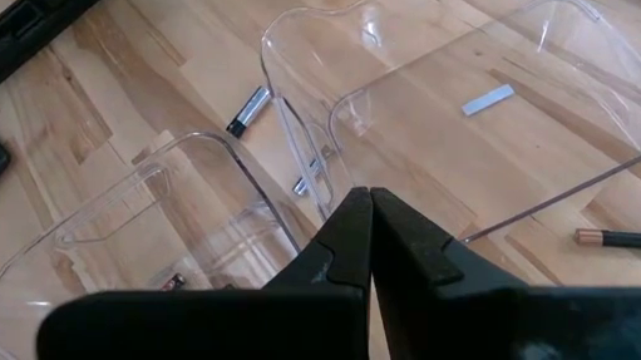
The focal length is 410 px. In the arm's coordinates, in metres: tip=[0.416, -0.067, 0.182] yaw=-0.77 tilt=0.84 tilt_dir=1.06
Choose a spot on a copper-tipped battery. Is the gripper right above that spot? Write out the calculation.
Copper-tipped battery: pixel (591, 236)
Spot straight below the gripper: (429, 279)
Error right in the picture ≈ 0.102 m
Error up in the picture ≈ 0.022 m
Picture right, in the arm's axes = (cos(yaw), sin(yaw)) = (cos(-0.77), sin(-0.77)) = (0.718, -0.696)
Picture up, in the arm's axes = (-sin(yaw), cos(yaw)) = (0.696, 0.718)
Move = error right × picture right + error up × picture up = 0.102 × (0.718, -0.696) + 0.022 × (0.696, 0.718) = (0.089, -0.055) m
Target = tip + move = (0.416, -0.067) + (0.089, -0.055) = (0.505, -0.122) m
Length of the move = √(0.089² + (-0.055)²) = 0.105 m
Lined up (within 0.02 m)? 0.105 ≥ 0.02, so no
